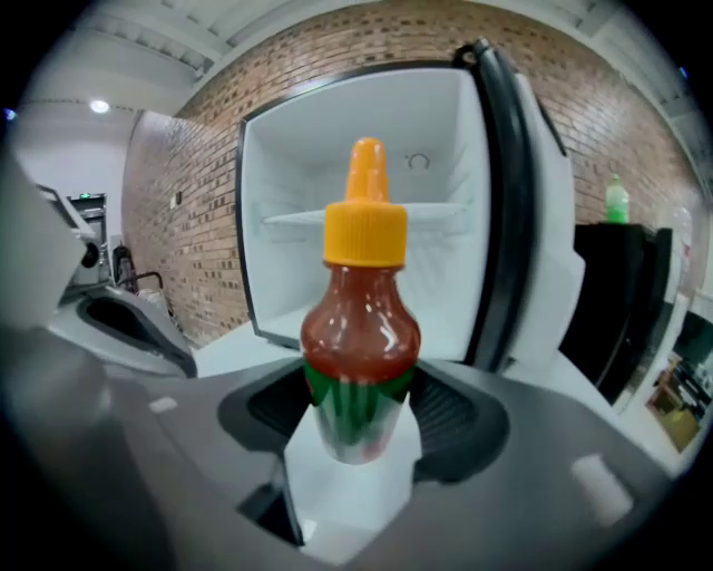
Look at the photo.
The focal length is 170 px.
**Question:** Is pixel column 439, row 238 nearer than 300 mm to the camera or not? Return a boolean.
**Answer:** false

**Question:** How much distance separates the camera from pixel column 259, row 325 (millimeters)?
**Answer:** I'd say 313 mm.

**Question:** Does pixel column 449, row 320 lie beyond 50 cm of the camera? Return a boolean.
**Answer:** false

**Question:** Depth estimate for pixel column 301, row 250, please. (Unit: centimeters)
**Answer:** Around 42.0 cm.

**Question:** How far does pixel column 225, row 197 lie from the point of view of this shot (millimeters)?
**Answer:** Depth: 735 mm.

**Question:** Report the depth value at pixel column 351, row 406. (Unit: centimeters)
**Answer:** 5.9 cm.

